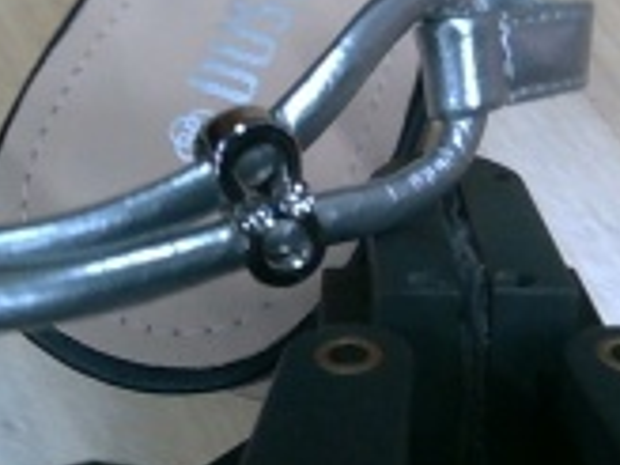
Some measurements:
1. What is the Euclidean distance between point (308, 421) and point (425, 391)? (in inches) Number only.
0.7
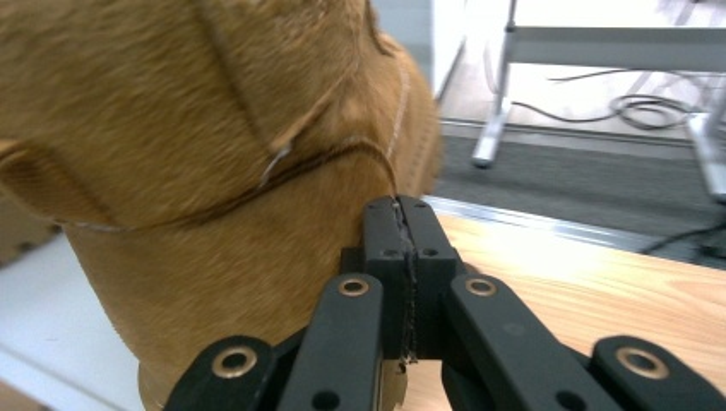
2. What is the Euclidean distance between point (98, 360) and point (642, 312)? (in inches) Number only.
19.8
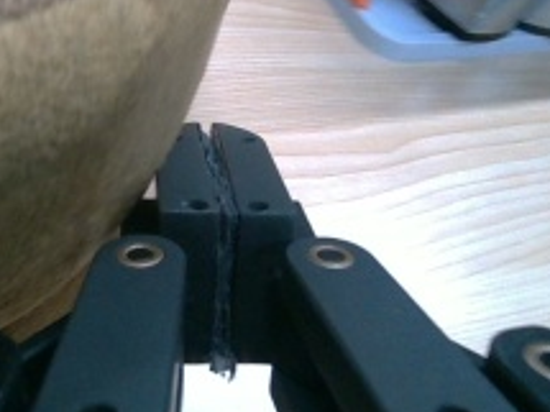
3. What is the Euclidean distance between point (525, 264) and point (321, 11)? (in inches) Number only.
6.8
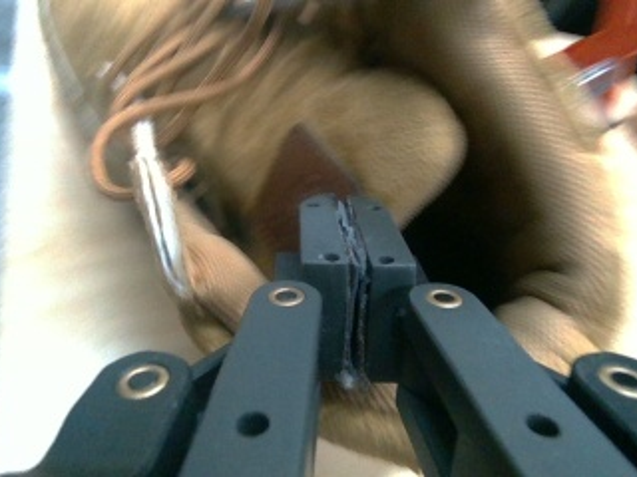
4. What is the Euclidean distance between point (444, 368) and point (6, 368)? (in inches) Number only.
7.0
